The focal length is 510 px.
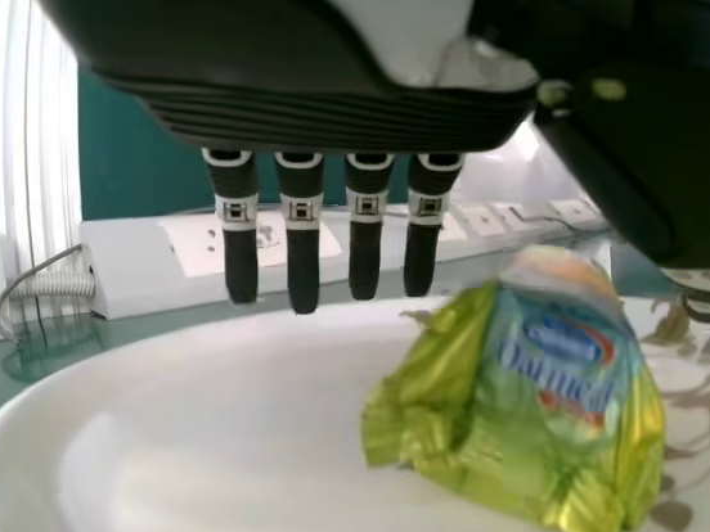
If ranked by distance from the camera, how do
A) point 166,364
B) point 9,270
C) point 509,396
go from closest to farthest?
point 509,396 → point 166,364 → point 9,270

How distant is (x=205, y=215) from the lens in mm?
506

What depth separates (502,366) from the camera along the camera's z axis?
4.36 inches

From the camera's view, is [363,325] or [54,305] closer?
[363,325]

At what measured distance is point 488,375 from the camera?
0.111m

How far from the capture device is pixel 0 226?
1.313 ft

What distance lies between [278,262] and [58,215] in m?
0.224

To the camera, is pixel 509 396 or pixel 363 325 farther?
pixel 363 325

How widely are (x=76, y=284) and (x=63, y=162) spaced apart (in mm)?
130

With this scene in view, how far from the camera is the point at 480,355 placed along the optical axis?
0.113 metres

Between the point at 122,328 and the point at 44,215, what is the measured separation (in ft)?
0.523

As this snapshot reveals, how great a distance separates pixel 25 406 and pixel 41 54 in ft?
1.432

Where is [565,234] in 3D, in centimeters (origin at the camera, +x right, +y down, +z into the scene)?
(36.9, -5.4, 83.9)

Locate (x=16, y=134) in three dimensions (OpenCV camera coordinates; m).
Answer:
(-0.328, -0.126, 0.410)

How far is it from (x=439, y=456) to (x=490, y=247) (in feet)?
2.056

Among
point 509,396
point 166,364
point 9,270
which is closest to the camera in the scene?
point 509,396

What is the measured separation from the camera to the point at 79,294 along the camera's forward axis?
41.1cm

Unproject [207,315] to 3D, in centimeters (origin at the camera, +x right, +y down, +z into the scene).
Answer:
(-12.3, 4.2, 41.0)

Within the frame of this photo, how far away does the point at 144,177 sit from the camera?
490 mm

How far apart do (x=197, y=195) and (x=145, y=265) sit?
122 millimetres

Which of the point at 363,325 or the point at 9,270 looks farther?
the point at 9,270

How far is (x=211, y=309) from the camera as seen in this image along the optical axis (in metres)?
0.430

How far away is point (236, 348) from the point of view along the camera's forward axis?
9.18 inches
